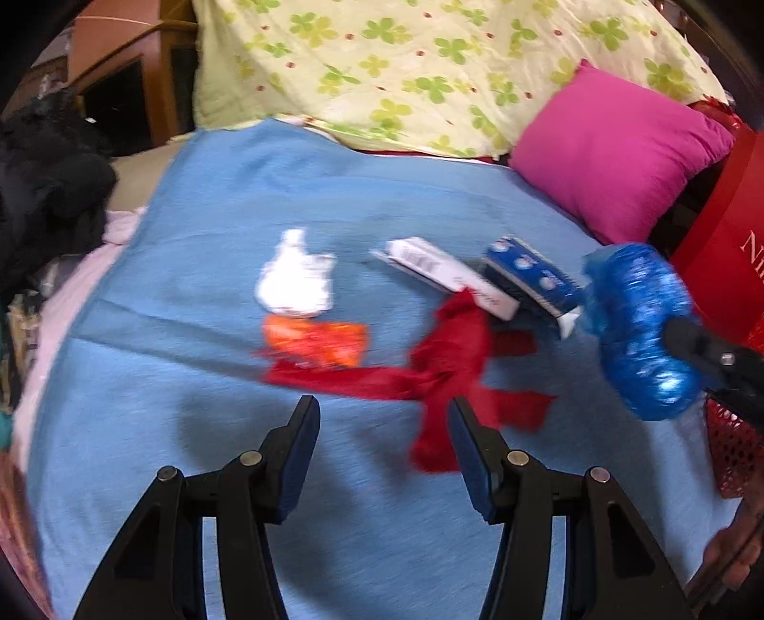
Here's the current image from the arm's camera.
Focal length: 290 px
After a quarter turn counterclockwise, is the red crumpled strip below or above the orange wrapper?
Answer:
above
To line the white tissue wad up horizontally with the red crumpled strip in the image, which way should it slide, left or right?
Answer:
right
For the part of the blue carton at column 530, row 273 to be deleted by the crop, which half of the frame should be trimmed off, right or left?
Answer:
right
